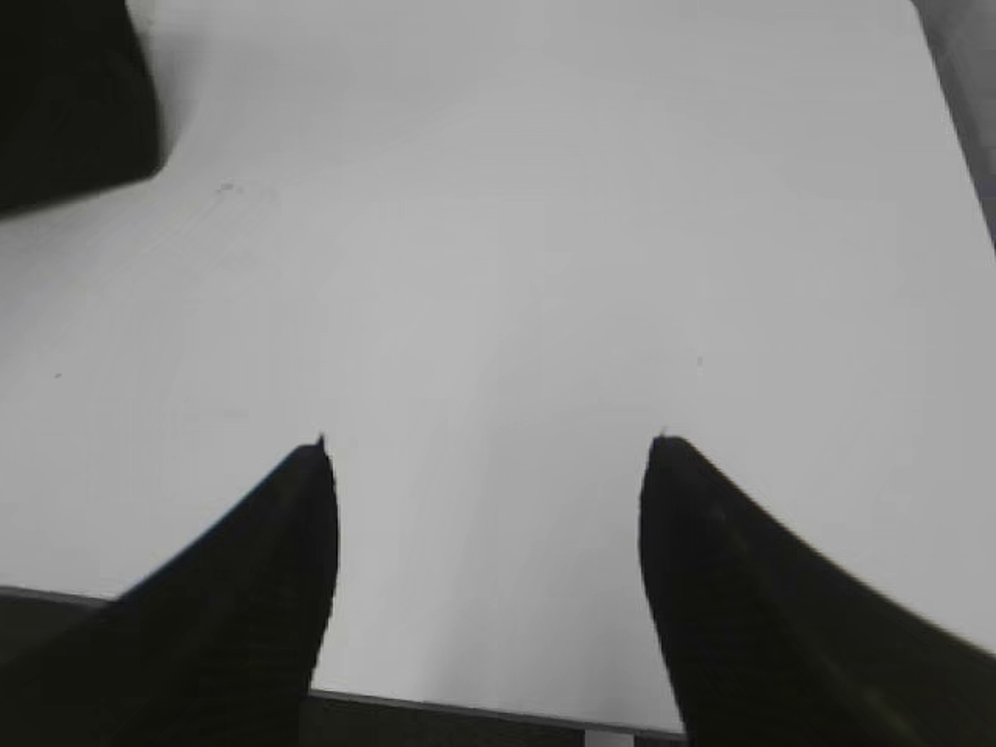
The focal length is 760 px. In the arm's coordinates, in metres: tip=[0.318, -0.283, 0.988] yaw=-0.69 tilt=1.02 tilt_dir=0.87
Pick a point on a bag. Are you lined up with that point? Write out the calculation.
Bag: at (70, 103)
Going straight down, the gripper lands at: (475, 726)
Offset right in the image: about -0.220 m
Offset up in the image: about 0.301 m
Image right, in the arm's axes = (cos(yaw), sin(yaw)) = (cos(-0.69), sin(-0.69)) = (0.771, -0.637)
Image up, in the arm's axes = (-sin(yaw), cos(yaw)) = (0.637, 0.771)
Move = offset right * image right + offset up * image up = -0.220 * (0.771, -0.637) + 0.301 * (0.637, 0.771) = (0.022, 0.372) m
New position = tip + move = (0.318, -0.283) + (0.022, 0.372) = (0.340, 0.089) m
Length of the move = sqrt(0.022^2 + 0.372^2) = 0.373 m
Lined up (within 0.02 m)? 0.373 >= 0.02, so no
